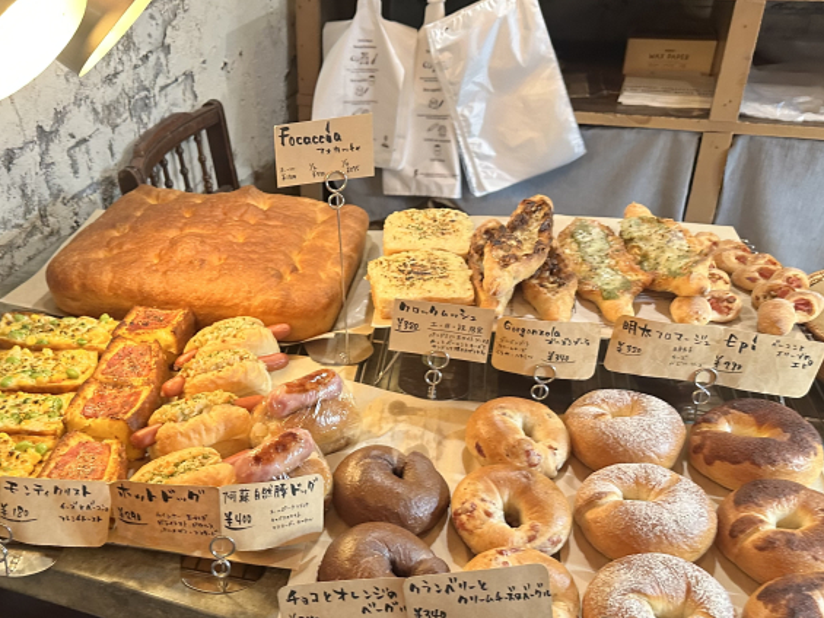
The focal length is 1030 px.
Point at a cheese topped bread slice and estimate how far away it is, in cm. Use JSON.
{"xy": [2, 413], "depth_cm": 91.5}
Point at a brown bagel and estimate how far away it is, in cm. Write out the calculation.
Pixel: (756, 443)
Edges: (690, 439), (823, 449)
Size in pixels = sqrt((823 - 690)**2 + (449 - 439)**2) = 133 px
Real size ~ 11.1 cm
Distance from the camera = focal length * real size / size in pixels = 1030 * 11.1 / 133 = 86.0 cm
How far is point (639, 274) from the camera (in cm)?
104.9
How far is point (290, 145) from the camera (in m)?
0.974
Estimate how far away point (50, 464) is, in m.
0.858
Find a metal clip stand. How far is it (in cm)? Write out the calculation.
Pixel: (344, 338)
Edges: (337, 171), (340, 363)
Size in pixels = sqrt((340 - 337)**2 + (363 - 171)**2) = 192 px
Real size ~ 19.7 cm
Distance from the camera = focal length * real size / size in pixels = 1030 * 19.7 / 192 = 105.7 cm
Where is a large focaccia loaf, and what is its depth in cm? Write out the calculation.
Pixel: (213, 258)
Edges: (50, 264), (359, 255)
Size in pixels = sqrt((359 - 50)**2 + (264 - 255)**2) = 309 px
Real size ~ 33.1 cm
Distance from the camera = focal length * real size / size in pixels = 1030 * 33.1 / 309 = 110.3 cm
